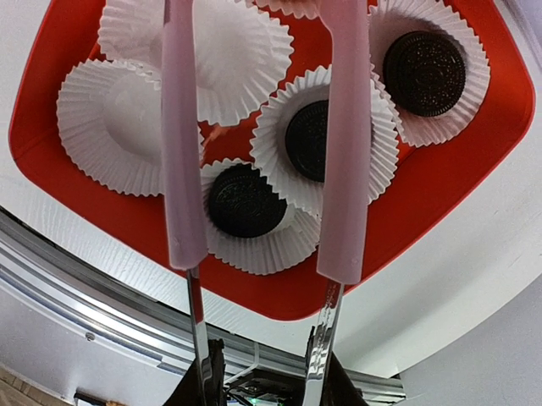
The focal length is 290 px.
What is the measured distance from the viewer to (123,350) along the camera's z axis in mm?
266

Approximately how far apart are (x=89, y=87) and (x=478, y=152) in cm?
19.7

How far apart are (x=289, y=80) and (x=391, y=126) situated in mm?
54

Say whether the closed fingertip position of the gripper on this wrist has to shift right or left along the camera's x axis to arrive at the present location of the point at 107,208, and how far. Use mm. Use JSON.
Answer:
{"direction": "left", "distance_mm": 77}

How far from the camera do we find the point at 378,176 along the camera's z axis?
14.7 centimetres

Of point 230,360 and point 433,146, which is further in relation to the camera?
point 230,360

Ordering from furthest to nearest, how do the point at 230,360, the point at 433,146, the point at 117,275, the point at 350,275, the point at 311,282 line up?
the point at 230,360 > the point at 117,275 > the point at 311,282 > the point at 433,146 > the point at 350,275

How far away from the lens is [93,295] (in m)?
0.22

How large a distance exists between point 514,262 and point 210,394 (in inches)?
13.14

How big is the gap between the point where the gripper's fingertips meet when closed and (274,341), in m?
0.21

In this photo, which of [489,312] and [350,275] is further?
[489,312]

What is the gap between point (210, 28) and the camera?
11.9 centimetres

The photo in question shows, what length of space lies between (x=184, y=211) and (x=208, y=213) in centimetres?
11.0

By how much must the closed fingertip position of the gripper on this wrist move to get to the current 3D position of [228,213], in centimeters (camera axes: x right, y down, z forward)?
(-2.1, -4.6, 7.6)

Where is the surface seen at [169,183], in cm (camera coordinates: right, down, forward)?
(-2.0, -0.4, 6.0)

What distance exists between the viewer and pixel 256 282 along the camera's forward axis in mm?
172

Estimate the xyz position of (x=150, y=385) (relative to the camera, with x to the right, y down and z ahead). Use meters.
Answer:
(-0.160, 0.255, 0.331)

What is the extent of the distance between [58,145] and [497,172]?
29.1 centimetres

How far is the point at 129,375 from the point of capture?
31.5 centimetres

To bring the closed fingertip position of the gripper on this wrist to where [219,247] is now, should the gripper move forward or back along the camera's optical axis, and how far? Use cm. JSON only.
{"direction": "forward", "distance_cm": 7.6}

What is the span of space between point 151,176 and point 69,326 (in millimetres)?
231

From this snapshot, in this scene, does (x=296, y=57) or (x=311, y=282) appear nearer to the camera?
(x=296, y=57)

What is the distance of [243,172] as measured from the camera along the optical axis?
0.16m

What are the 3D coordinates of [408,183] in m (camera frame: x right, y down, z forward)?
(0.080, -0.012, 0.149)

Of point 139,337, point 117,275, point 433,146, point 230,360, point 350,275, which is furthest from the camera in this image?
point 230,360

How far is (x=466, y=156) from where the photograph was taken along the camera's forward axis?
0.397ft

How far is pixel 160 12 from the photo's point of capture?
11.2cm
